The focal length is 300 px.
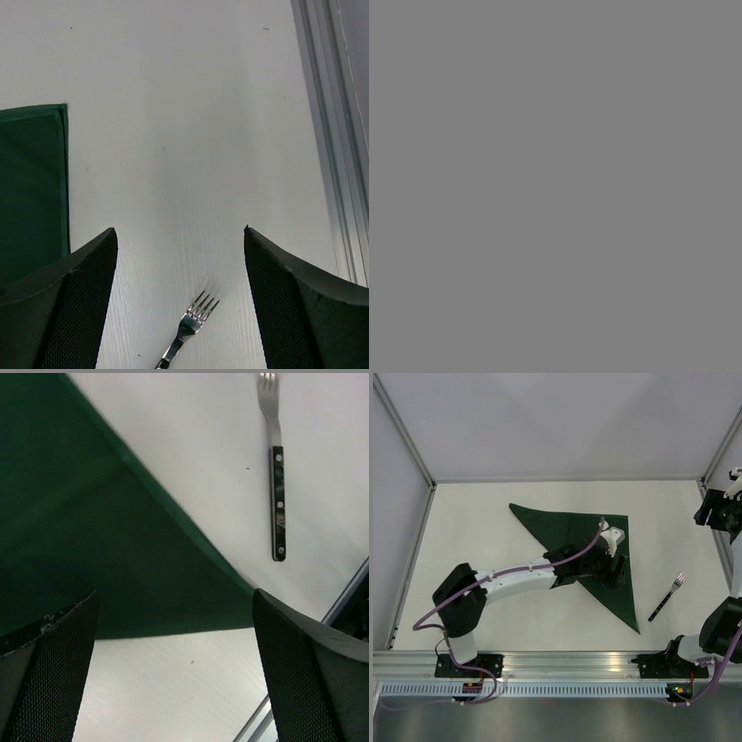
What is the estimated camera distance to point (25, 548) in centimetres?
22.6

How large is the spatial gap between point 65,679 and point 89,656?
2.6 centimetres

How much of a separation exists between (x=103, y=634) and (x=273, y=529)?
0.190m

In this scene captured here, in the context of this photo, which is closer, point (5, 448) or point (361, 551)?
point (5, 448)

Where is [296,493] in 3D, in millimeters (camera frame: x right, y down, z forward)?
(118, -68, 320)

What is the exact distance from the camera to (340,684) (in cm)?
7.0

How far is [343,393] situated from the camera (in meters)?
0.341

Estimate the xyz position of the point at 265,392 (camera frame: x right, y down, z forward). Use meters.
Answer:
(0.081, -0.166, 0.304)

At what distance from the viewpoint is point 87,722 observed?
0.247 m

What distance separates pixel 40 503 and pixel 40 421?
0.208 ft

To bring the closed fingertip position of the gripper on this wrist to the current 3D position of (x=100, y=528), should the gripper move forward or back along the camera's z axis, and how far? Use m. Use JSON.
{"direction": "forward", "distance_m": 0.098}

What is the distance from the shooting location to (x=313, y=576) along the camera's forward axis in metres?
0.330

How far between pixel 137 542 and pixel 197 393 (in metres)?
0.149

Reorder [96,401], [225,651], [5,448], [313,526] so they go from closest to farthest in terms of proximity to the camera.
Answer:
[5,448] < [96,401] < [225,651] < [313,526]

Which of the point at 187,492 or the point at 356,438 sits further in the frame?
the point at 356,438

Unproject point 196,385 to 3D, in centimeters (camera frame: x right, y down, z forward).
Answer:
(1.1, -15.8, 27.7)

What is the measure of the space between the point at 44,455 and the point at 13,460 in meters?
0.022

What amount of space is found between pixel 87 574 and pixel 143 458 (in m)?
0.110

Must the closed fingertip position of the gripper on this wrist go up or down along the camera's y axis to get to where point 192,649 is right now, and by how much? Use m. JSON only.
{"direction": "down", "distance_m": 0.066}

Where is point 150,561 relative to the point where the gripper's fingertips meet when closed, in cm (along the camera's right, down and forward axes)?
(-2.4, -1.6, 11.4)

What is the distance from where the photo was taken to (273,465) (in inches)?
11.81

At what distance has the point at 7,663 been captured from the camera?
0.070 meters

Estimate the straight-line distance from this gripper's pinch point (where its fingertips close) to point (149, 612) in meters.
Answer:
0.120

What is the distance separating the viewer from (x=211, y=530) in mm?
285

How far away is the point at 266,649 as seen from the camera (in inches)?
4.99

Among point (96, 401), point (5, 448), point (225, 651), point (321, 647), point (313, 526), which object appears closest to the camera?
point (321, 647)

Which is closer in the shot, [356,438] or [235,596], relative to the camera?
[235,596]
